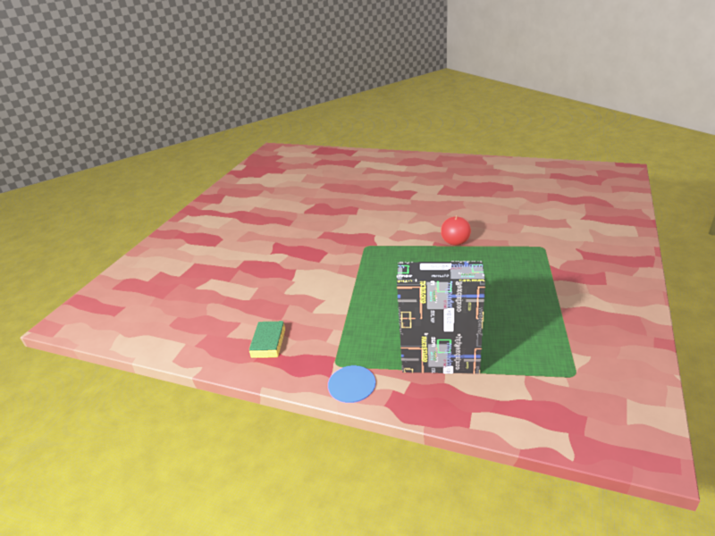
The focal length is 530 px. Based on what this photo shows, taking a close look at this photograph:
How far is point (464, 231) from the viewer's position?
51.37 inches

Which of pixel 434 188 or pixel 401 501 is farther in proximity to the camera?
pixel 434 188

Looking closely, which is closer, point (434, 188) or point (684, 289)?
point (434, 188)

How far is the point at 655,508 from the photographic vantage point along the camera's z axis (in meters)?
1.359

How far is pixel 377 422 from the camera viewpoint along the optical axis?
0.912 m

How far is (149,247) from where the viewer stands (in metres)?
1.477

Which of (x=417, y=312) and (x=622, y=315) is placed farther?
(x=622, y=315)

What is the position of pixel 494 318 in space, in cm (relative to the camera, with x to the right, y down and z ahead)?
(28.6, 10.5, 110.5)

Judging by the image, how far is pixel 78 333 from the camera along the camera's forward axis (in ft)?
3.901

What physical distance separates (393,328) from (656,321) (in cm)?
52.4

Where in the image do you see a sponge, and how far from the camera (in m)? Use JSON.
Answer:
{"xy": [267, 339], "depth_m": 1.079}

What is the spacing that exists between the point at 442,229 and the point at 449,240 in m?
0.033

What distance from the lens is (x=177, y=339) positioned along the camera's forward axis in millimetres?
1140

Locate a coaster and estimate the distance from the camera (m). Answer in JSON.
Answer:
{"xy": [351, 384], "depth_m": 0.983}

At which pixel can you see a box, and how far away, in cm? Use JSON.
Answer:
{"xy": [441, 316], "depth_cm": 91.3}

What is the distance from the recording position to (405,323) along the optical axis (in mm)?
931

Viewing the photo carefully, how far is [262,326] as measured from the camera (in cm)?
111.4

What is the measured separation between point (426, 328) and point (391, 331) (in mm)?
177

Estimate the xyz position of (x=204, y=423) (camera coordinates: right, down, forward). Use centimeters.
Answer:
(-49.9, 50.8, 172.1)

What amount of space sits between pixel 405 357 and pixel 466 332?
12.5 cm
